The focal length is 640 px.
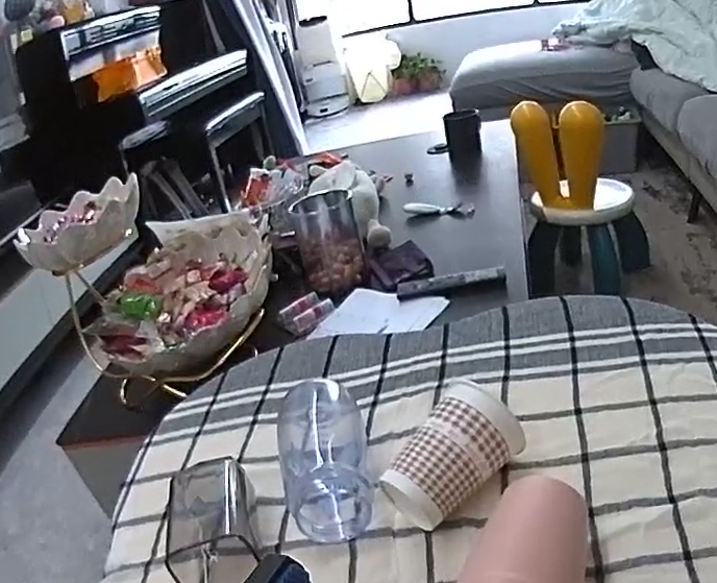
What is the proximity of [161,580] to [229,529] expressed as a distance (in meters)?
0.109

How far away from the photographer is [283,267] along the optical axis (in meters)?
1.098

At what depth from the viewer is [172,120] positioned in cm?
277.2

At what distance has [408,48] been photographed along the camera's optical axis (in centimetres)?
470.6

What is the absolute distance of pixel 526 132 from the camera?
4.630 ft

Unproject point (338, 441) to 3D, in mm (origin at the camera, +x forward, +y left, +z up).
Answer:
(461, 17, -107)

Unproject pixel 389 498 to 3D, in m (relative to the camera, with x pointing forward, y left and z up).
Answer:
(0.445, -0.019, -0.146)

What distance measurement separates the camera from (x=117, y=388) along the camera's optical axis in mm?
952

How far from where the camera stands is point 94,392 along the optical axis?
0.965m

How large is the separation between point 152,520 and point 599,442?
1.271ft

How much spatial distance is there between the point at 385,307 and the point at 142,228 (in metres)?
1.912

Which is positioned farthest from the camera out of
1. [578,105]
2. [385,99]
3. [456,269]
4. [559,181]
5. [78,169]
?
[385,99]

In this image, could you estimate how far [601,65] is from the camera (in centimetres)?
230.7

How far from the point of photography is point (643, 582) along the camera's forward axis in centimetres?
33.6

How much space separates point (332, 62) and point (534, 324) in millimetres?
4524

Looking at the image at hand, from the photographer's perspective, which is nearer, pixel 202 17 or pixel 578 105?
pixel 578 105

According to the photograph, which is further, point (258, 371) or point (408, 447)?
point (258, 371)

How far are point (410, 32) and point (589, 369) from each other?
4.597 meters

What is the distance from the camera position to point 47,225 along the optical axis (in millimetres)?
865

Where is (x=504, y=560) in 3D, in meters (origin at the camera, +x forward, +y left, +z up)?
(0.312, -0.073, -0.142)

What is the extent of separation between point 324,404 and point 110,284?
2.067 m

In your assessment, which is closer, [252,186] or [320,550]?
[320,550]

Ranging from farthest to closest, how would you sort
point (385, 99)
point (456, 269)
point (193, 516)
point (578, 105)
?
1. point (385, 99)
2. point (578, 105)
3. point (456, 269)
4. point (193, 516)
